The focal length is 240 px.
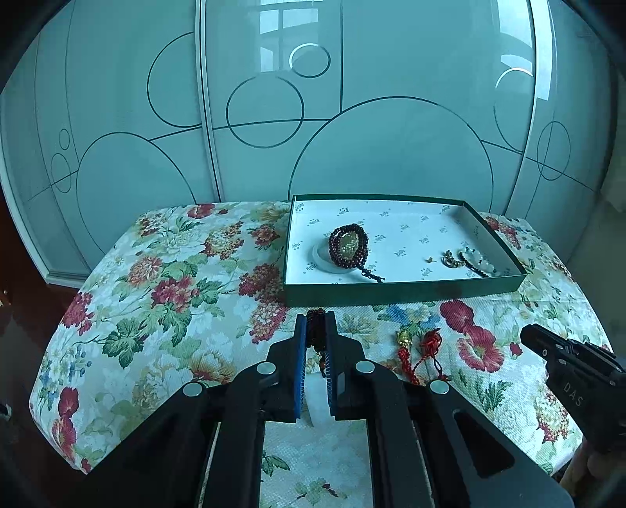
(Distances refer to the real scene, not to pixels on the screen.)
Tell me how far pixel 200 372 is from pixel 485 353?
0.29 m

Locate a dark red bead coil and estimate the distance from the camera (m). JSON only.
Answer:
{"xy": [348, 241], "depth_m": 0.306}

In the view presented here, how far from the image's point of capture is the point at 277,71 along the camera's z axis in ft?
1.07

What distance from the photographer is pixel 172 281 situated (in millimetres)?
283

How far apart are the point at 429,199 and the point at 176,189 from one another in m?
0.54

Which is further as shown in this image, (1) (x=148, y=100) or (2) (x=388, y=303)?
(1) (x=148, y=100)

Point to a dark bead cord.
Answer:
(315, 331)

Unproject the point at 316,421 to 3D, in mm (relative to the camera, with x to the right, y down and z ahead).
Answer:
(0, 130, 164)

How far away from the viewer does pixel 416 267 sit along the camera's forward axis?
0.998 ft

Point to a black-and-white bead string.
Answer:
(477, 262)

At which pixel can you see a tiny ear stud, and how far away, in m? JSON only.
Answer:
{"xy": [430, 258], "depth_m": 0.310}

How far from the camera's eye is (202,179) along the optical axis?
46.6cm

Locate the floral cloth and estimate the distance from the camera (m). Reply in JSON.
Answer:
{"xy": [156, 292], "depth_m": 0.268}

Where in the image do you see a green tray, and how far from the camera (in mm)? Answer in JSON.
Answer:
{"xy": [403, 292], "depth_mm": 244}

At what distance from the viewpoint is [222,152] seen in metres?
0.43

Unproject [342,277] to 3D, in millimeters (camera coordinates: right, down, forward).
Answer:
(33, 20, 290)

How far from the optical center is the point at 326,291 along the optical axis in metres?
0.24

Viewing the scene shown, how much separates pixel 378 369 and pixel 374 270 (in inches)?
9.27

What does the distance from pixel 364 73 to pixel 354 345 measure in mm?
444

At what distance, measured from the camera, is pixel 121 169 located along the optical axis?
42.4 centimetres

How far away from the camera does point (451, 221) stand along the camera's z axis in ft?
1.30

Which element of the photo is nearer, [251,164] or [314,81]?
[314,81]

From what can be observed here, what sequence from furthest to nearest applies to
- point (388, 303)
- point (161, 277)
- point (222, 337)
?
point (161, 277) > point (388, 303) > point (222, 337)
